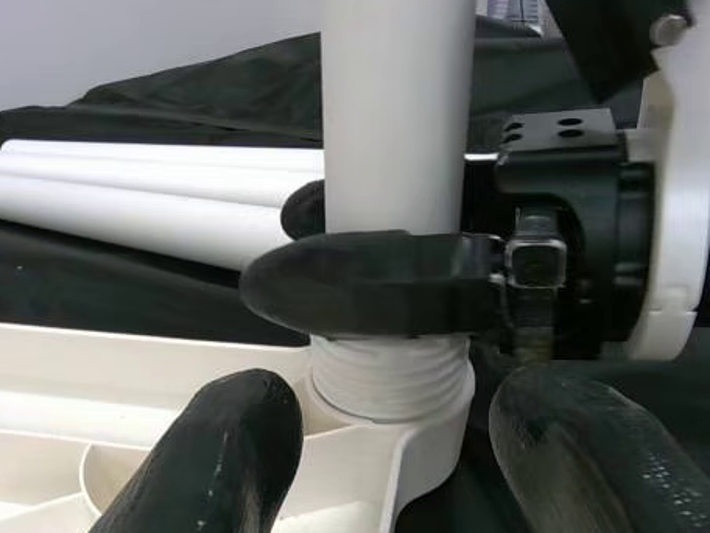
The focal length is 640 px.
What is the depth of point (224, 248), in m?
0.294
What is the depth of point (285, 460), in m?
0.091
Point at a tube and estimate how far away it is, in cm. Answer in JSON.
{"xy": [215, 232], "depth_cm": 29.5}
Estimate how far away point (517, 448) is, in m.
0.090
